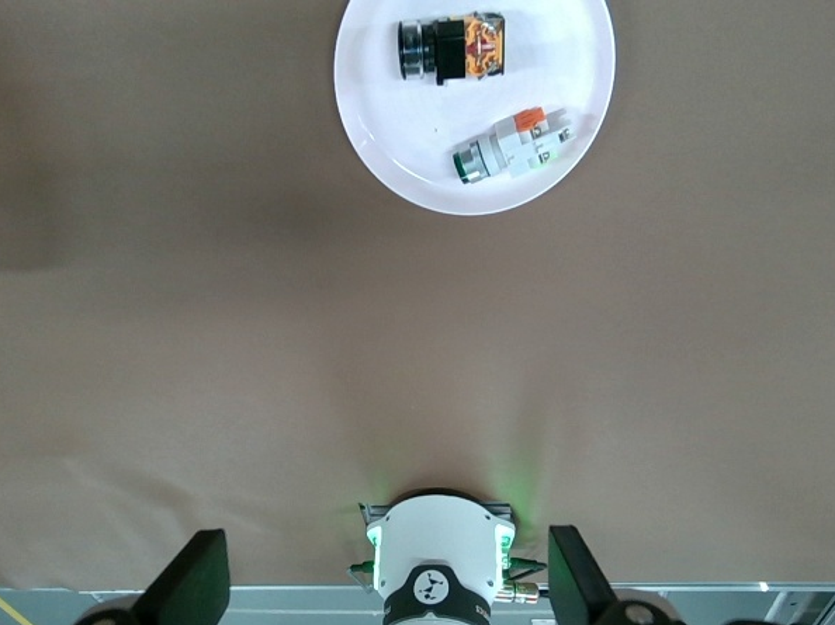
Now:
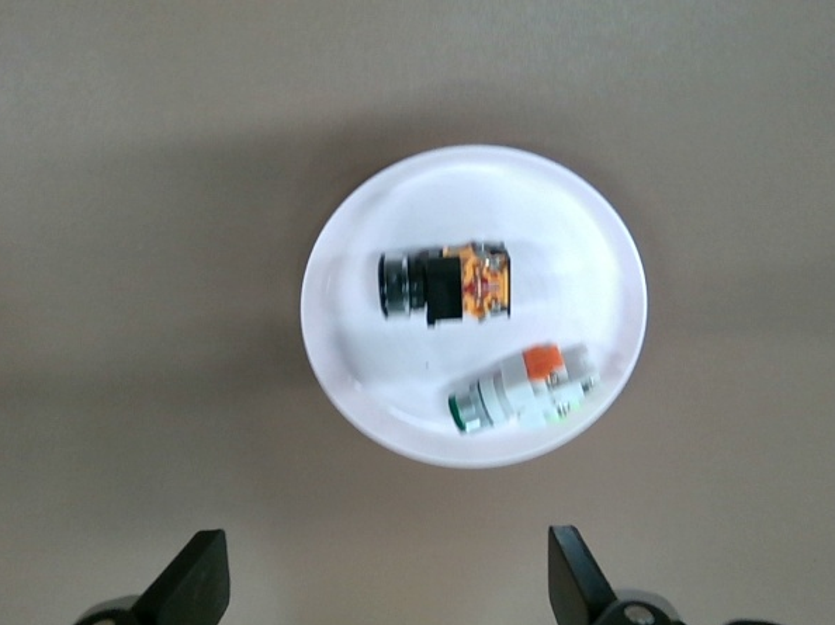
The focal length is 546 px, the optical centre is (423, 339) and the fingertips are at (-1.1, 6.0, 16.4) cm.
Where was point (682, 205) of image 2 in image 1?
out of view
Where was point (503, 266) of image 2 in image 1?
[499, 28]
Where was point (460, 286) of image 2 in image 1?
[464, 47]
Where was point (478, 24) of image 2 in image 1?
out of view
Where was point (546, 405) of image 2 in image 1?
[530, 153]
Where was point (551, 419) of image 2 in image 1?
[534, 165]
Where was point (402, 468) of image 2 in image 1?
[417, 220]
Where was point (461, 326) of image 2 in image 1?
[464, 86]
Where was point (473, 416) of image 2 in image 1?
[473, 168]
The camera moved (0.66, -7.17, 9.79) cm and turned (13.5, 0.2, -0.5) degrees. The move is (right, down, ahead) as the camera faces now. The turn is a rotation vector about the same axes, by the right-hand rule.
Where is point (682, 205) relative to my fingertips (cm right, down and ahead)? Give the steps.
Same point in image 1: out of view, so can't triangulate
Estimated depth ≈ 27.9 cm
Right of the camera ≈ 13.4 cm
Down from the camera ≈ -6.9 cm
From the fingertips = (right, down, depth) − fingertips = (13.4, -6.9, 27.9) − (-1.1, 6.0, 16.4) = (14.5, -12.9, 11.5) cm
Is that point where the fingertips would close? no
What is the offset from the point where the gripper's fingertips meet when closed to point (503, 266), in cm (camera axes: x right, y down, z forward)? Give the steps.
Same point in image 1: (499, 28)
Lens distortion: small
Without the rotation = (499, 28) rotated by (-13.5, -0.2, 0.5) degrees = (492, 181)
Shift in y = 181 − 266 = -85 px
Pixels from centre = 181 − 339 = -158 px
Depth = (focal length × move down − pixels from centre × move ahead) ÷ shift = (546 × (-7.17) − (-158) × 9.79) ÷ (-85) = (-3914.82 − (-1546.82)) ÷ (-85) = -2368 ÷ (-85) = 27.9 cm
Right of the camera = (x − centre x) × depth ÷ focal length = (503 − 423) × 27.9 ÷ 546 = 4.1 cm
Down from the camera = (y − centre y) × depth ÷ focal length = (266 − 339) × 27.9 ÷ 546 = -3.7 cm
From the fingertips = (right, down, depth) − fingertips = (4.1, -3.7, 27.9) − (-1.1, 6.0, 16.4) = (5.2, -9.7, 11.5) cm
Is that point where the fingertips would close? no
